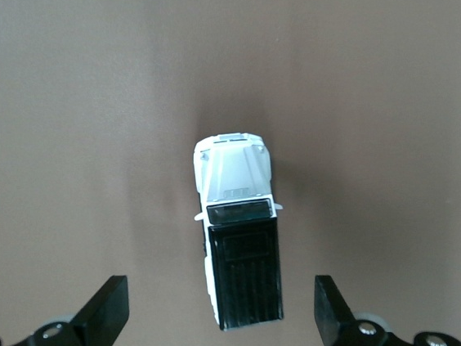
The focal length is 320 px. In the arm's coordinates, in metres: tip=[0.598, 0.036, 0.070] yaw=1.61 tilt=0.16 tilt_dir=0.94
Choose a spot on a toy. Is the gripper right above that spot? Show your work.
Toy: at (237, 240)
Going straight down, the gripper lands at: (219, 257)
Gap right in the picture ≈ 0.011 m
Gap up in the picture ≈ 0.010 m
Picture right, in the arm's axes = (cos(yaw), sin(yaw)) = (cos(1.61), sin(1.61)) = (-0.039, 0.999)
Picture up, in the arm's axes = (-sin(yaw), cos(yaw)) = (-0.999, -0.039)
Move = gap right * picture right + gap up * picture up = 0.011 * (-0.039, 0.999) + 0.010 * (-0.999, -0.039) = (-0.010, 0.011) m
New position = tip + move = (0.598, 0.036) + (-0.010, 0.011) = (0.588, 0.047) m
Distance to move = sqrt((-0.010)^2 + 0.011^2) = 0.015 m
Lined up (within 0.02 m)? 0.015 < 0.02, so yes
